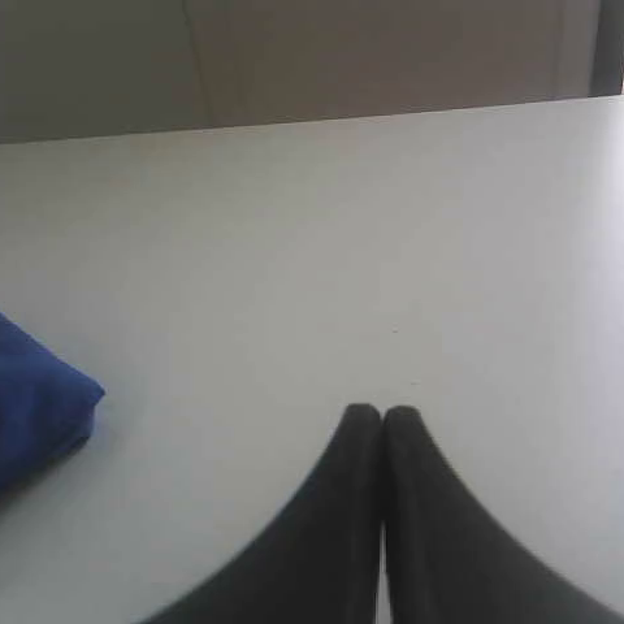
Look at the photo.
> Is the blue towel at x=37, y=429 found on the right side of the jaws from the camera's view? True or false?
false
> How much farther forward along the gripper's pointing direction is the blue towel than the fingertips in centimetres? Just the number.
17.0
